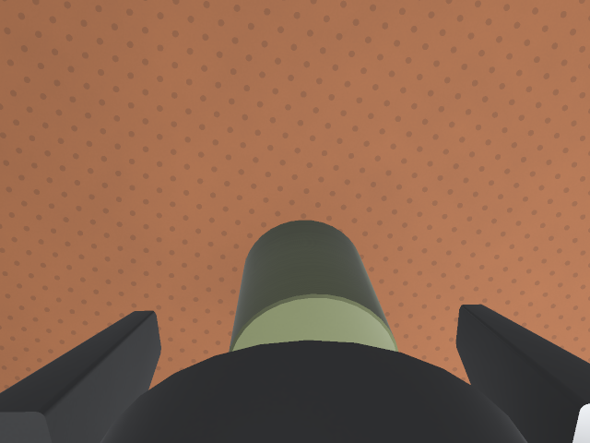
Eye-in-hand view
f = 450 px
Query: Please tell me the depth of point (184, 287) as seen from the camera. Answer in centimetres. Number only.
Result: 21.6
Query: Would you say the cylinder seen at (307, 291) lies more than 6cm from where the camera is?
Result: Yes
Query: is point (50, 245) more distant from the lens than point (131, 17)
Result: Yes
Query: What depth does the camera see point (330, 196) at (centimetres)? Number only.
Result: 20.3
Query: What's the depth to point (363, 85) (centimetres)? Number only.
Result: 18.7
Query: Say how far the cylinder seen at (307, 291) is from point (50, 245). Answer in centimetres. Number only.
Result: 13.5
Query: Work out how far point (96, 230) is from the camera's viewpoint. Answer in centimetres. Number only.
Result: 20.5
